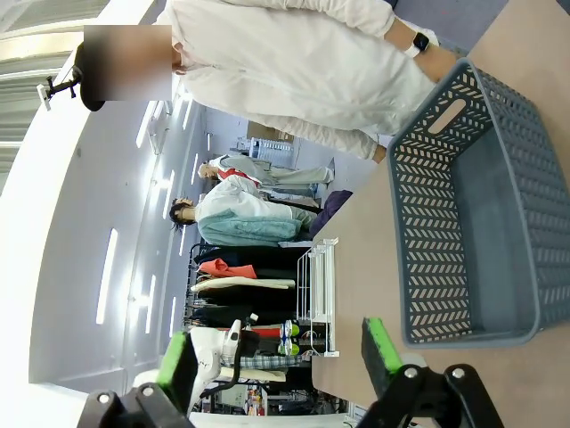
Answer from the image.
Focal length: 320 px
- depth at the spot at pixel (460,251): 45.0 cm
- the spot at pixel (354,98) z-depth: 68.6 cm
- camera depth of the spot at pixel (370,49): 60.1 cm
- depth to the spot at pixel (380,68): 62.1 cm
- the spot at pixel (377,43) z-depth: 59.5 cm
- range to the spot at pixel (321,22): 58.0 cm
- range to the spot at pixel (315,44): 60.6 cm
